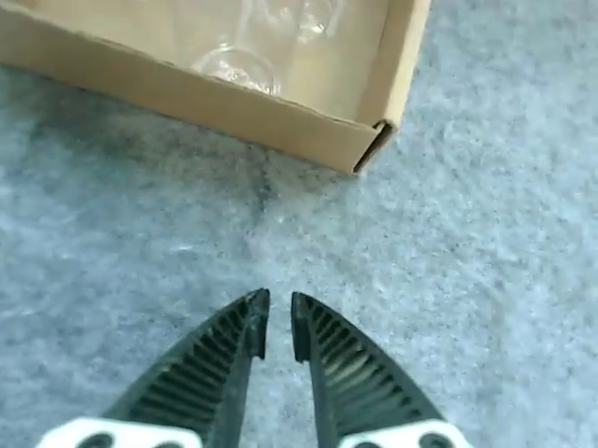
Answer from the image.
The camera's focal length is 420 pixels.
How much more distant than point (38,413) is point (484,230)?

4.6 cm

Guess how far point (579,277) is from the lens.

17.4 cm

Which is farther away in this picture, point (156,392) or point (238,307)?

point (238,307)

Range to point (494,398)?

15.3 cm

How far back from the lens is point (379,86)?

15.4 cm

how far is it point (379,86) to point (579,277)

11.4 cm

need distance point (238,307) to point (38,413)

7.3 cm

